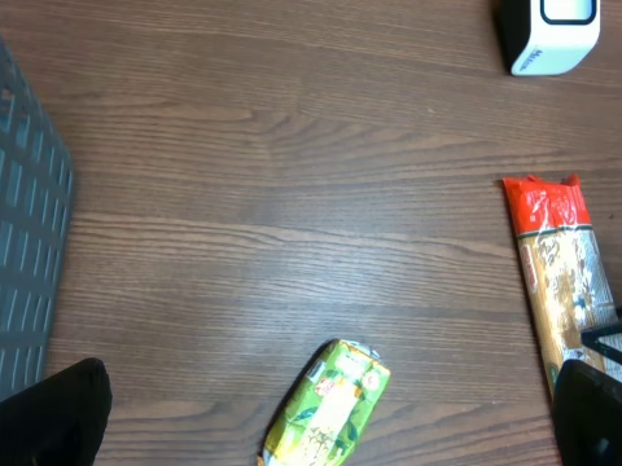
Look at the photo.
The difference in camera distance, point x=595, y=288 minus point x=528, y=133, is -67 millimetres.
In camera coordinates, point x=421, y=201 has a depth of 441 millimetres.
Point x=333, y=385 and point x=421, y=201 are 208 millimetres apart.
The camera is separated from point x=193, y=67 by 437 millimetres.
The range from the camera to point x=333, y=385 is 353 millimetres.
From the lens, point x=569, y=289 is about 412 millimetres away.
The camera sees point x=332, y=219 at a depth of 422 millimetres.
